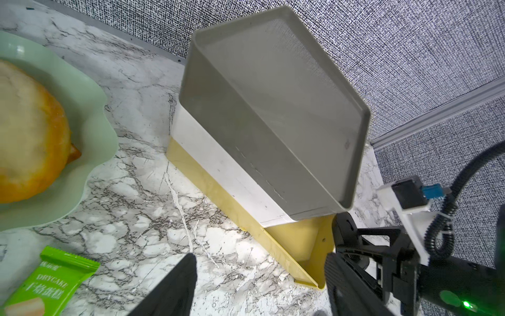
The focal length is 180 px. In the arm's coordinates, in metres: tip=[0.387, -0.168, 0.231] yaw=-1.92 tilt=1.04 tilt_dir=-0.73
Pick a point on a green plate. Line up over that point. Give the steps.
Green plate: at (90, 114)
Spot straight below the gripper: (176, 255)
Offset right in the image ≈ -0.140 m
Offset up in the image ≈ 0.149 m
Image right, in the arm's axes = (cos(yaw), sin(yaw)) = (cos(-1.92), sin(-1.92)) = (-0.342, -0.940)
Image up, in the arm's axes = (-sin(yaw), cos(yaw)) = (0.940, -0.342)
Move = offset right * image right + offset up * image up = -0.140 * (-0.342, -0.940) + 0.149 * (0.940, -0.342) = (0.188, 0.081) m
Goal = tip + move = (0.387, -0.168) + (0.188, 0.081) = (0.575, -0.087) m
Length of the move = sqrt(0.188^2 + 0.081^2) = 0.205 m
Lined up to begin with (within 0.02 m)? 0.205 >= 0.02, so no
